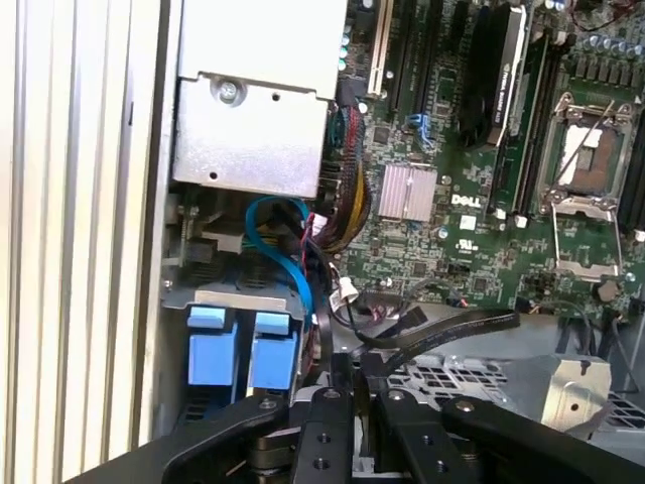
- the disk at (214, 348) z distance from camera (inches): 8
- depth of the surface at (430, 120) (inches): 13
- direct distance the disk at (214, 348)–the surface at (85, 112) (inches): 9
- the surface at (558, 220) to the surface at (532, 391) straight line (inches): 6
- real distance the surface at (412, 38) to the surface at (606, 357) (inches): 14
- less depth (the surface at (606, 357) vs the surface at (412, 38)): surface at (412, 38)
